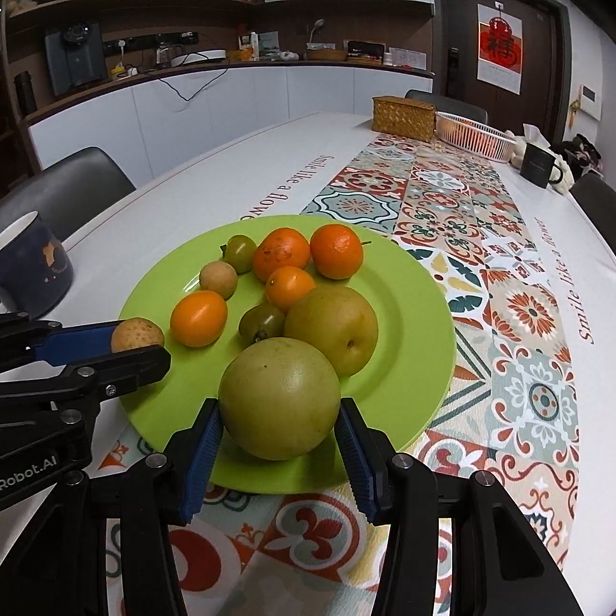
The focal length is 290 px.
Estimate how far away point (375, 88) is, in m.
1.207
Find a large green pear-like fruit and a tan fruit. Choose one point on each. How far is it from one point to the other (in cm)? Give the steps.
Large green pear-like fruit: at (280, 390), depth ≈ 9.5 cm
Tan fruit: at (136, 332), depth ≈ 13.2 cm
Offset in the image plane ≈ 7.3 cm
Depth offset = 13.2 - 9.5 = 3.7 cm
Distance = √(offset in the image plane² + depth offset²) = √(7.3² + 3.7²) = 8.2 cm
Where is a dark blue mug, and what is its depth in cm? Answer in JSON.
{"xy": [31, 272], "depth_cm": 19.2}
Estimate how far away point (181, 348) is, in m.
0.179
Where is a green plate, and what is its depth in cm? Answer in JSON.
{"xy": [399, 390], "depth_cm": 14.2}
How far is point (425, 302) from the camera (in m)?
0.177
